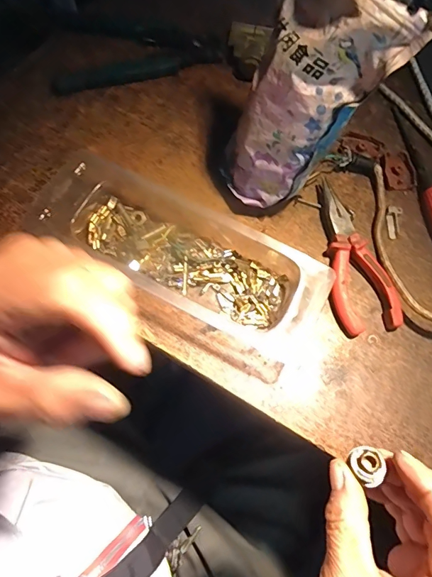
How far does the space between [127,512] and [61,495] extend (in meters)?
0.08

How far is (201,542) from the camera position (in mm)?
504

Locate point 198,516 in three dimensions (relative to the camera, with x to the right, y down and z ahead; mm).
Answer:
(-22, 284, 513)

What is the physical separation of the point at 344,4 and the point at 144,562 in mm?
507

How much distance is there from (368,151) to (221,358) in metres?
0.26

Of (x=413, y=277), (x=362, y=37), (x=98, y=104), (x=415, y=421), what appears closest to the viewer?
(x=362, y=37)

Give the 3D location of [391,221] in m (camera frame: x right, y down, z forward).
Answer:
(0.167, -0.064, 0.379)

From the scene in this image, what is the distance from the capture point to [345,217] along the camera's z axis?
0.36 meters

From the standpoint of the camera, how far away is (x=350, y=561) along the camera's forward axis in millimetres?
218

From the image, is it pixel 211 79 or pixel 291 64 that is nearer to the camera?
pixel 291 64

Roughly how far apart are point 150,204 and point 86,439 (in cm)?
36.6

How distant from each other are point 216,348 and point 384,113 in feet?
1.03

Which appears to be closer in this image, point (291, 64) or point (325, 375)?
point (291, 64)

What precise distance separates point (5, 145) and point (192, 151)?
0.18 metres

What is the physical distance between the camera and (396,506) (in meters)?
0.26

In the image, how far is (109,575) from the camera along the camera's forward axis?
38.2 cm

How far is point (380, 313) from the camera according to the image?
1.152 feet

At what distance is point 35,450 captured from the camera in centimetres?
54.2

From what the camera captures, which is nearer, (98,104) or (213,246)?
(213,246)

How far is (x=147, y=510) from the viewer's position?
0.54 metres

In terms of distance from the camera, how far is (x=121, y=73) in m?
0.41

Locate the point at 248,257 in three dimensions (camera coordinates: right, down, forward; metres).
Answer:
(0.029, -0.027, 0.357)

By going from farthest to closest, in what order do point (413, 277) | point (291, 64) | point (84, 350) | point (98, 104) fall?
point (98, 104), point (413, 277), point (291, 64), point (84, 350)
